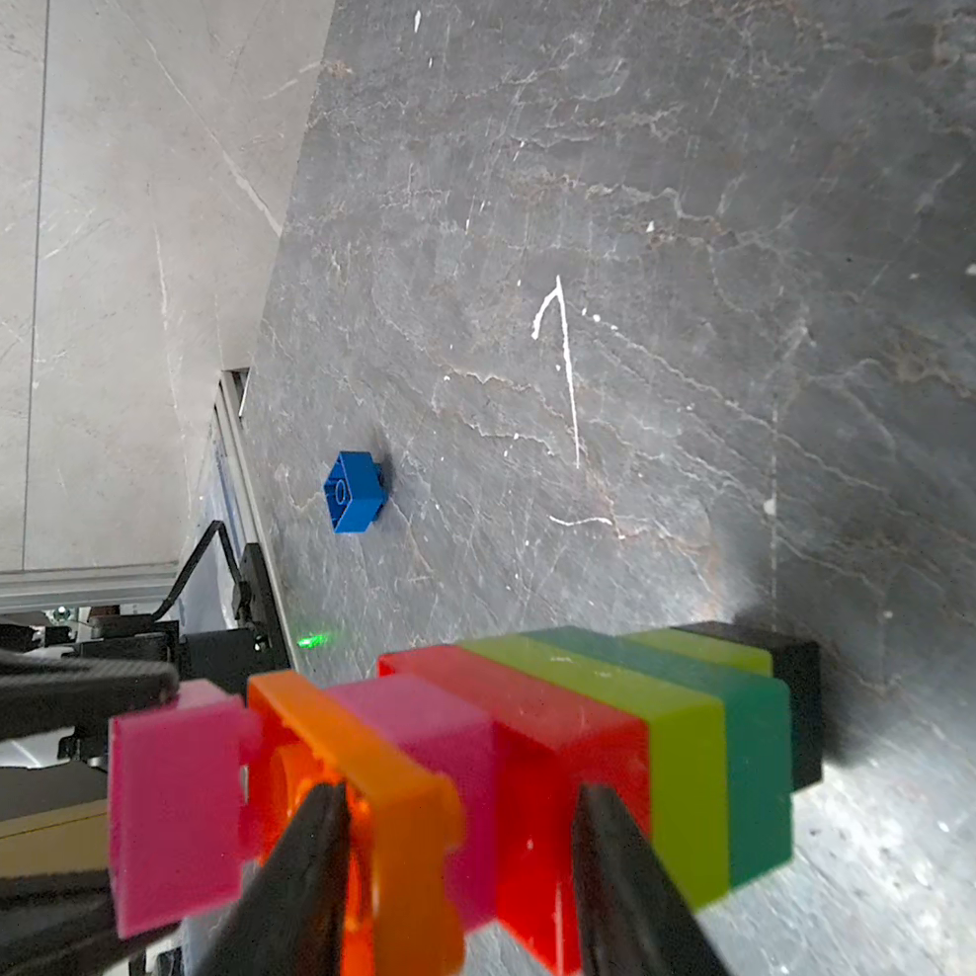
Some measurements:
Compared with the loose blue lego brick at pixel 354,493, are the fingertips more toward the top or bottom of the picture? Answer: bottom
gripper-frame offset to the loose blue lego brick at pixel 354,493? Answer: left: 6.8 centimetres; down: 10.2 centimetres; forward: 24.9 centimetres
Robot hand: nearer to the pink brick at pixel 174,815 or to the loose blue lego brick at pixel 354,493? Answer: the pink brick
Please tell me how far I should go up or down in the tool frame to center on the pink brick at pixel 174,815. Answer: down: 2.4 centimetres
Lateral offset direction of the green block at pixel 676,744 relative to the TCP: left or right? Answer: right
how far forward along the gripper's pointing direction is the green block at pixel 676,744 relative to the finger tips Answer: 2.3 centimetres
